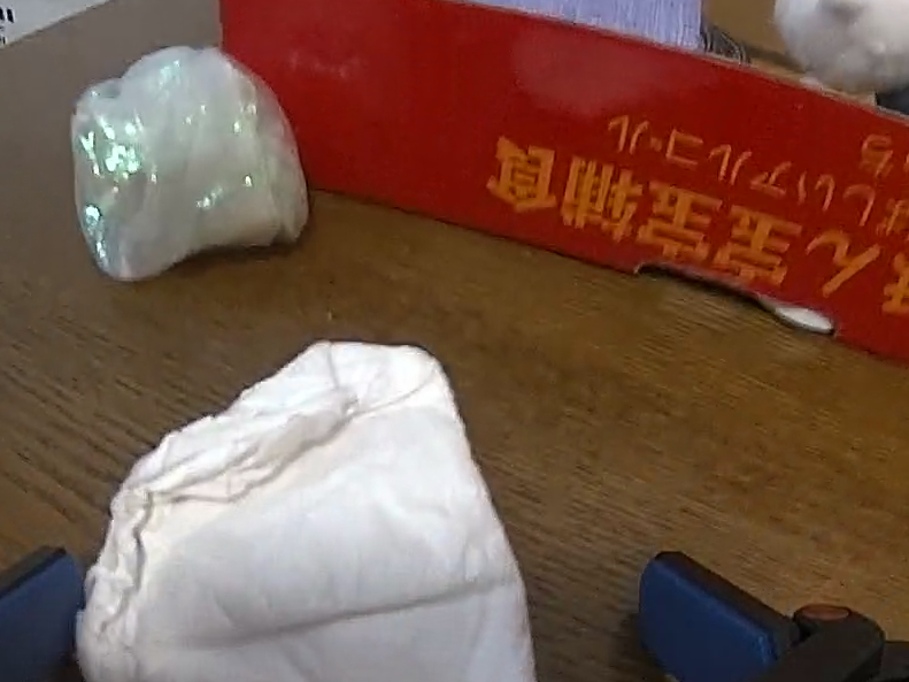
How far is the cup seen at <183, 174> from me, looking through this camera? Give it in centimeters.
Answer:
20.4 centimeters
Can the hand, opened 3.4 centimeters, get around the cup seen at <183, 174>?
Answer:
no
